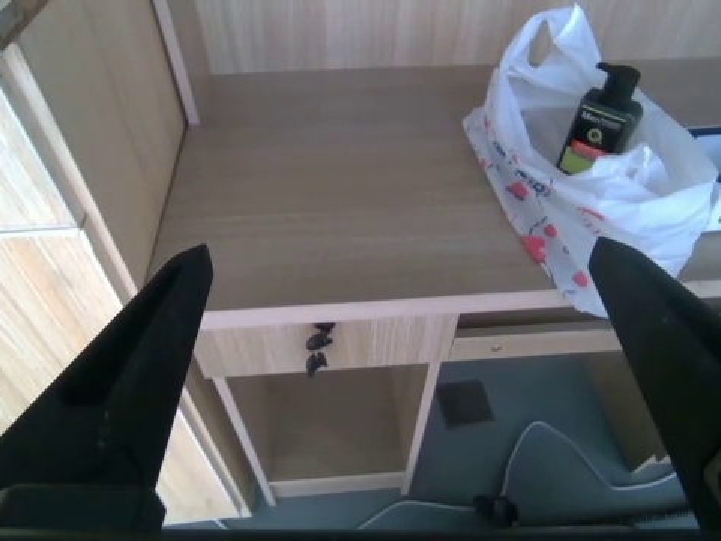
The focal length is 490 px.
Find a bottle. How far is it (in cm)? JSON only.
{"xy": [609, 111], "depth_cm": 53.3}
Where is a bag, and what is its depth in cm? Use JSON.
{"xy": [634, 200], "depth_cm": 41.1}
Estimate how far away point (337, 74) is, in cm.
75.9
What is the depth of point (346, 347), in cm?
55.8
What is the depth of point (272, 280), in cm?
49.7
